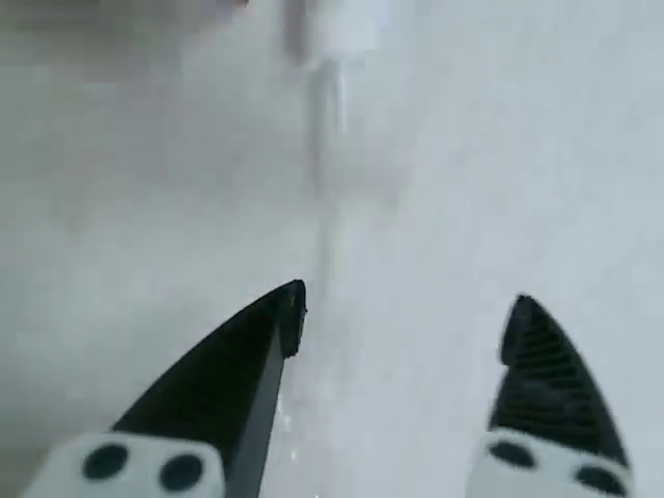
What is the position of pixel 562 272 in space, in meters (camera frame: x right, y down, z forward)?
(0.091, 0.009, 0.193)

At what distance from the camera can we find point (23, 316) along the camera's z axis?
17.0 centimetres

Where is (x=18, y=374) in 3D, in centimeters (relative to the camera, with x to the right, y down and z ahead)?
(-12.0, 4.6, 17.4)

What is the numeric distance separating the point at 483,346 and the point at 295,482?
9.5 centimetres

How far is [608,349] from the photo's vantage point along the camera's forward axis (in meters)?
0.199

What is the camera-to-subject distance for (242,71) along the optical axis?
165 mm

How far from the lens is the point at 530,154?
0.597 ft

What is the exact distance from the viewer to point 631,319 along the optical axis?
19.8cm

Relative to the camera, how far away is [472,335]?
0.192 m

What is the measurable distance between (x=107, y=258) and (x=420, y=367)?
0.417 feet

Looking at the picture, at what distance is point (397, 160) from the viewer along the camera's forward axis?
0.177 metres

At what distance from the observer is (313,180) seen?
174mm

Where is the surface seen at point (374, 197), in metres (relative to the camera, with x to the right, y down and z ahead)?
(0.013, -0.020, 0.178)

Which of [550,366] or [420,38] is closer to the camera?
[550,366]

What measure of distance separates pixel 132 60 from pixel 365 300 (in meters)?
0.119

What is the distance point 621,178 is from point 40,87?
216 mm

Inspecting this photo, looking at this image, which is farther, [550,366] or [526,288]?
[526,288]

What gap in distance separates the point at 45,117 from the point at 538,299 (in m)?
0.197

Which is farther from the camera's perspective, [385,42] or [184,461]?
[385,42]

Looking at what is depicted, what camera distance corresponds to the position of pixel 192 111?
0.165 m

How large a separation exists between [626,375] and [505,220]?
0.287ft
